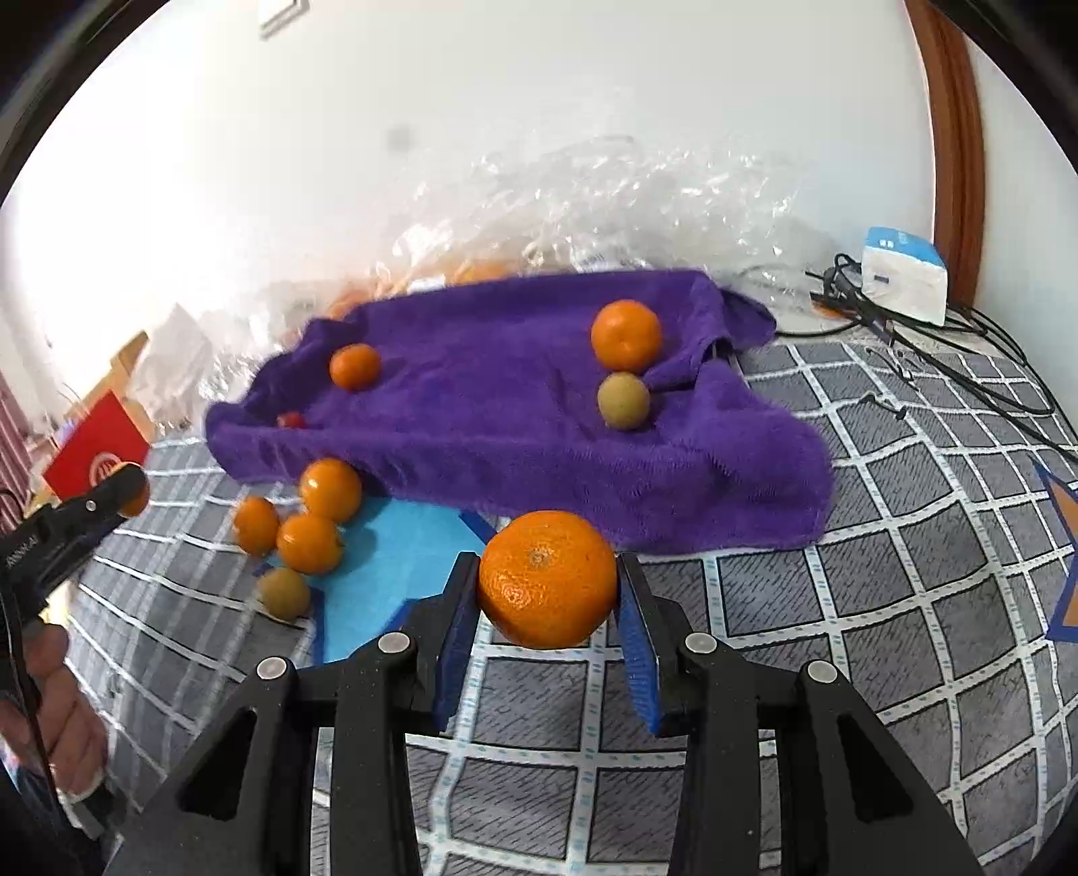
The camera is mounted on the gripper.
1. If a spotlight sweeping sideways lit the greenish-brown fruit at (285, 593) first and then the mandarin at (548, 578), which way was it moving, left or right?
A: right B: left
A: right
2. Suppose the grey checked cloth at (843, 573) moved straight down the image without any sideways drift. Would it end up in the left half of the frame?
A: yes B: no
B: no
3. To close the gap between the mandarin at (548, 578) and the greenish-brown fruit at (285, 593) by moving only the greenish-brown fruit at (285, 593), which way should the arm slide it in the image, right or left?
A: right B: left
A: right
4. Relative to the grey checked cloth at (843, 573), is the camera's pointing error a rightward one?
A: yes B: no
B: no
